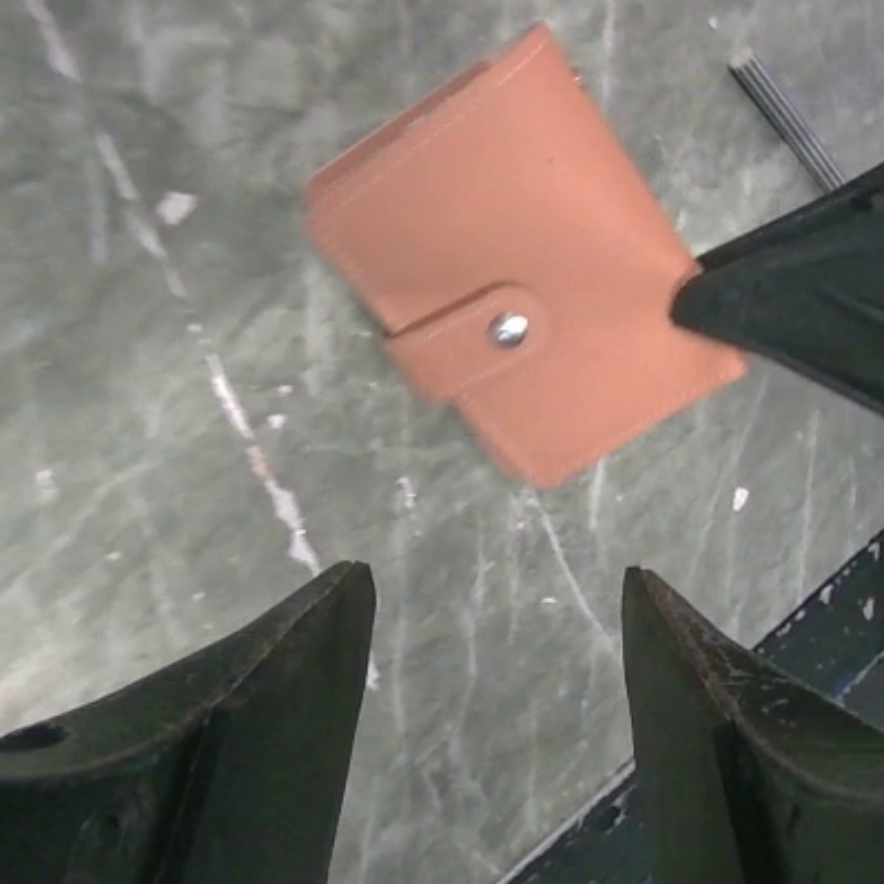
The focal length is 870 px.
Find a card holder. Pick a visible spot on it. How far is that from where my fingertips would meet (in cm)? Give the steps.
Where the fingertips would meet: pixel (536, 587), depth ≈ 14.9 cm
Card holder: pixel (510, 249), depth ≈ 21.4 cm
Forward = object depth − fingertip depth = 21.4 − 14.9 = 6.5 cm
Right of the fingertips ≈ -0.6 cm
Down from the fingertips ≈ -7.5 cm
Straight-line distance = √(forward² + right² + down²) = √(6.5² + (-0.6)² + (-7.5)²) = 9.9 cm
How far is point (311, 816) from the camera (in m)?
0.104
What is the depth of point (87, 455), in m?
0.211
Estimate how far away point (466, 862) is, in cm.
31.2
